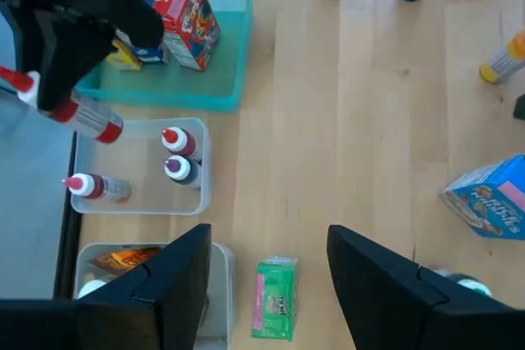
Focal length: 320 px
If a spotlight crossed the photo starting at the left edge, would it light the blue box at pixel (499, 197) after or before lighting the centre?

after

If the camera pans left, will the blue box at pixel (499, 197) drift toward the middle of the frame?

no

Which side of the photo is the pointed red cap at pixel (22, 83) on, left or right?

left

